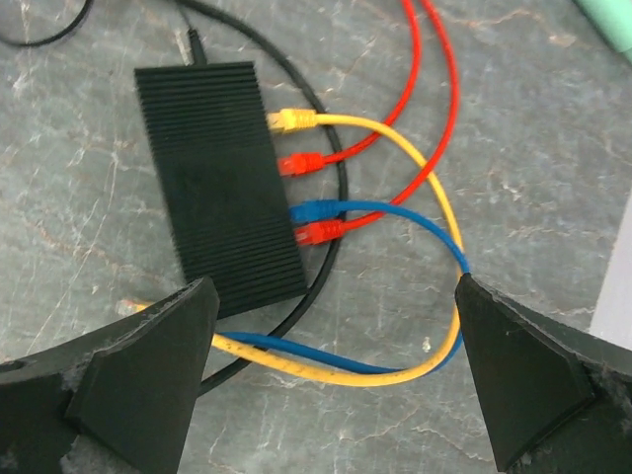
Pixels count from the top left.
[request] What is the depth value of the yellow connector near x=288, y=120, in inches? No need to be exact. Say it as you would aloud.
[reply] Ten inches.
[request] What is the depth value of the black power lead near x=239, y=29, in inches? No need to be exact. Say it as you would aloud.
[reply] Eleven inches.
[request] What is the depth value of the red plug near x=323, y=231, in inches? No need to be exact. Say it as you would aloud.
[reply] Ten inches.
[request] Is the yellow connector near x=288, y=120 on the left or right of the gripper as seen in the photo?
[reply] Left.
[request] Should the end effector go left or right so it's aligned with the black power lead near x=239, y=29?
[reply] Left.
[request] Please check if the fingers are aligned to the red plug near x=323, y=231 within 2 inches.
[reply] No.
